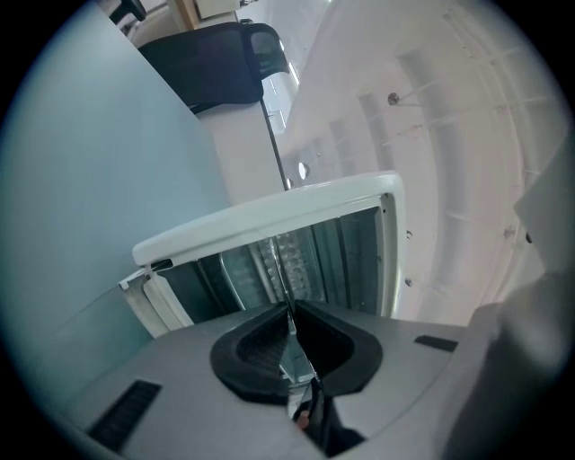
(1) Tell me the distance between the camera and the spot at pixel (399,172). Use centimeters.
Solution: 218.3
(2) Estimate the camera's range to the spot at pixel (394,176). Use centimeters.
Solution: 9.3
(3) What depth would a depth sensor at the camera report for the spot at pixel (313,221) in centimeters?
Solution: 9.8
